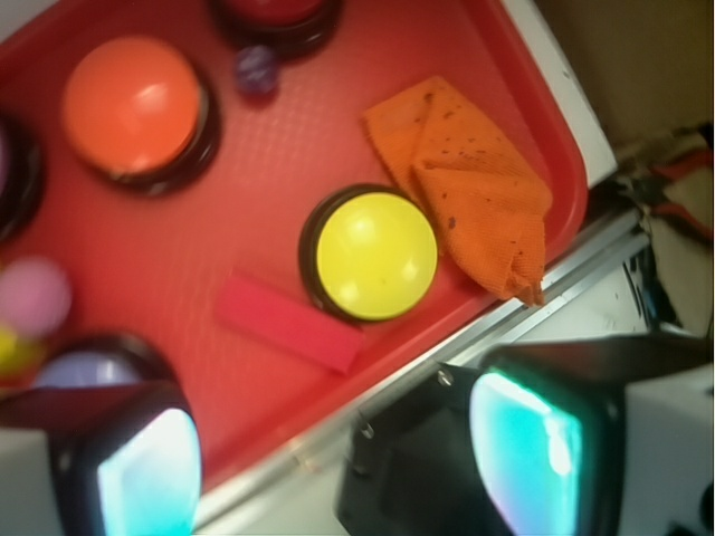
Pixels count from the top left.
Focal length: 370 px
Measured side to side, is the ball located at 257,69 larger than 4.8 centimeters? Return a boolean.
Answer: false
what depth is the ball located at 257,69 at
Answer: 20.5 centimeters
